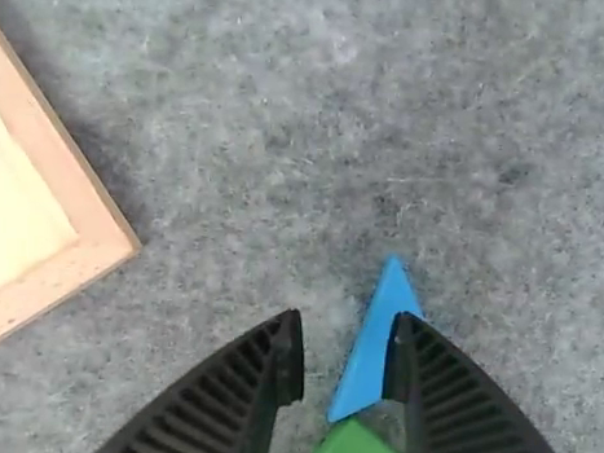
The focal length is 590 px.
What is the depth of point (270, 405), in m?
0.113
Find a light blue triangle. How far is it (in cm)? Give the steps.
Pixel: (370, 342)
Edges: (355, 412), (408, 277)
Size in pixels = √((408 − 355)² + (412 − 277)²) = 145 px
True size ≈ 3.9 cm
Depth = focal length × true size / size in pixels = 590 × 3.9 / 145 = 15.9 cm
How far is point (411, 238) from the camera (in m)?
0.167
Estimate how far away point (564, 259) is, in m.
0.171
